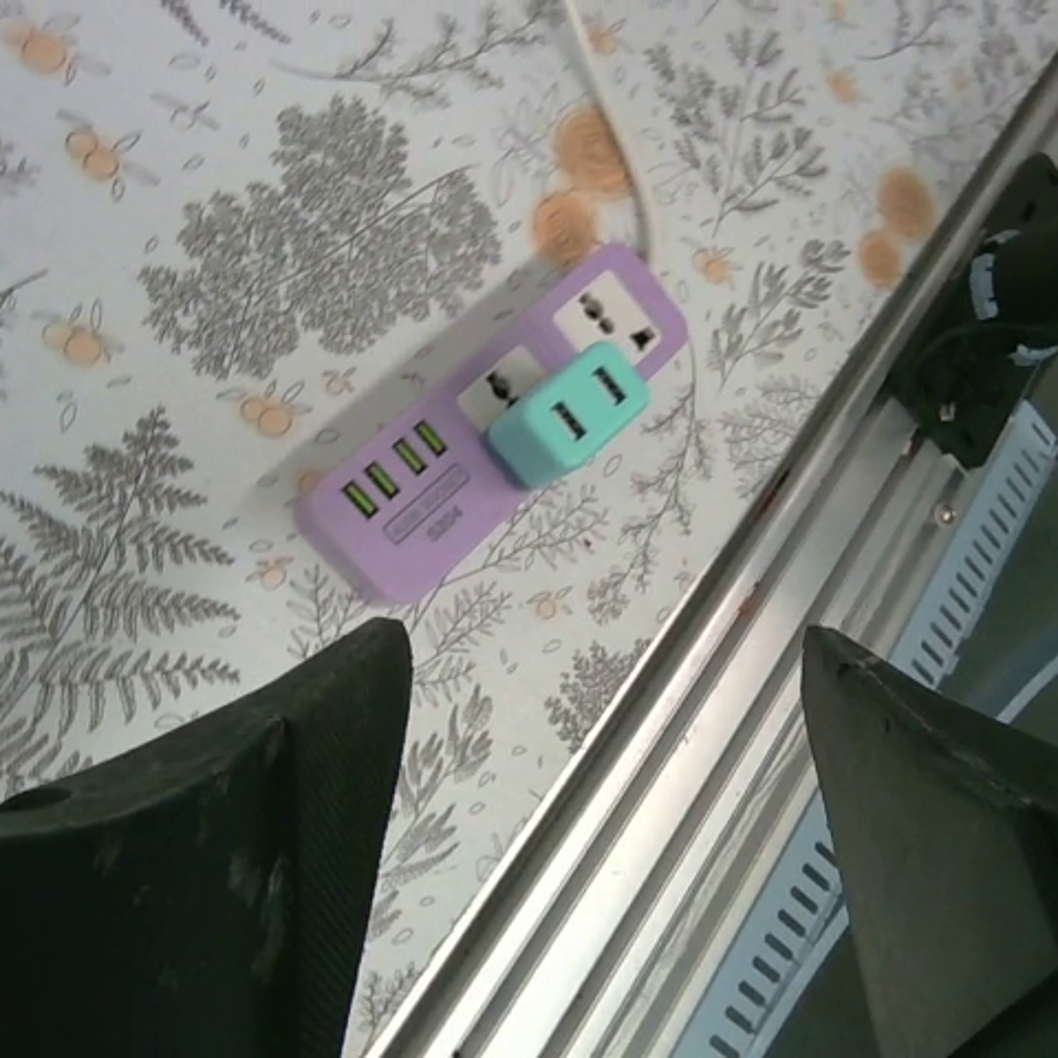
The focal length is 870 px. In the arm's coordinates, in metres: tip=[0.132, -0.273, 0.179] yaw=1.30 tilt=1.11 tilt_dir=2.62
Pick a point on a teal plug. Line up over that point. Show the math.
Teal plug: pixel (571, 415)
Where the gripper would land: (382, 662)
Offset right in the image ≈ 0.035 m
Offset up in the image ≈ 0.072 m
Image right, in the arm's axes = (cos(yaw), sin(yaw)) = (cos(1.30), sin(1.30)) = (0.267, 0.964)
Image up, in the arm's axes = (-sin(yaw), cos(yaw)) = (-0.964, 0.267)
Move = offset right * image right + offset up * image up = 0.035 * (0.267, 0.964) + 0.072 * (-0.964, 0.267) = (-0.060, 0.053) m
New position = tip + move = (0.132, -0.273) + (-0.060, 0.053) = (0.072, -0.220) m
Distance to move = sqrt((-0.060)^2 + 0.053^2) = 0.080 m
Already lined up (within 0.02 m)? 0.080 >= 0.02, so no
